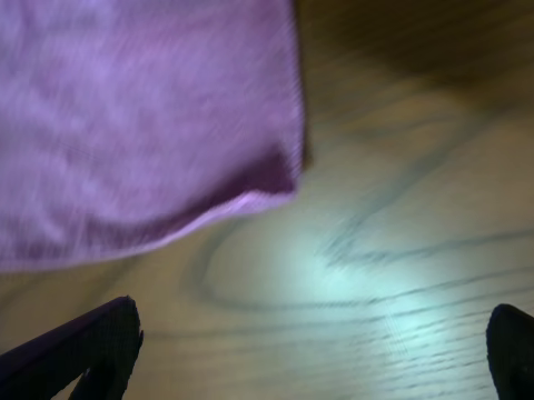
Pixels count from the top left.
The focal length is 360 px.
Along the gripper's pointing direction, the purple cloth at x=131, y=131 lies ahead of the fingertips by 13.4 centimeters.
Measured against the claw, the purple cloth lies left.
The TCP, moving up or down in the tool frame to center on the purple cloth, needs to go 2.0 centimeters up.
